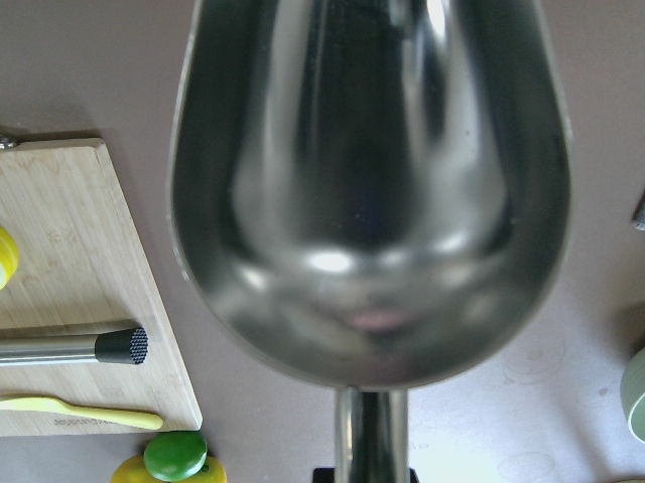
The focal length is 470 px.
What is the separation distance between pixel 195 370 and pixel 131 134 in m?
0.25

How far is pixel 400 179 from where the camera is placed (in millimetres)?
113

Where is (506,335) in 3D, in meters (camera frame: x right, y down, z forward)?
(0.041, 0.022, 0.105)

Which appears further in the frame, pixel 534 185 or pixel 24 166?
pixel 24 166

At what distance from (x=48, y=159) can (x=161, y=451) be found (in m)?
0.33

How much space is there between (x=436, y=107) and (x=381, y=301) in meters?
0.05

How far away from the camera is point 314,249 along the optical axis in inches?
4.14

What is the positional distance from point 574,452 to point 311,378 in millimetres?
598

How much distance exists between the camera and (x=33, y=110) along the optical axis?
0.32 metres

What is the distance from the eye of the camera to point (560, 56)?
302 mm

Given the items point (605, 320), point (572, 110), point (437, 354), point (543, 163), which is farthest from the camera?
point (605, 320)

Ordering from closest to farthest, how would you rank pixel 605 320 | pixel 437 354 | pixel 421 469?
1. pixel 437 354
2. pixel 605 320
3. pixel 421 469

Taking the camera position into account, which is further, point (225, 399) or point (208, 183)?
point (225, 399)

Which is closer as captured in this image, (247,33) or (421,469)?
(247,33)

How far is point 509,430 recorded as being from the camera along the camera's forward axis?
52.8 cm

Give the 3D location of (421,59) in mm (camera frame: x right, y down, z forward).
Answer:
(25, -47, 120)

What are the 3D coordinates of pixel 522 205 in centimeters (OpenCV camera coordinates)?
(4.9, -0.8, 11.5)

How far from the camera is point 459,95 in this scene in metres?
0.12

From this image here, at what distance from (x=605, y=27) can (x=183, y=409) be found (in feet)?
1.60

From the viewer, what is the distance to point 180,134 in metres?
0.12

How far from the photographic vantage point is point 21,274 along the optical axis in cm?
38.5

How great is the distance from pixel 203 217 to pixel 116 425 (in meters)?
0.48

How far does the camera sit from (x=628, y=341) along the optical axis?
448 millimetres
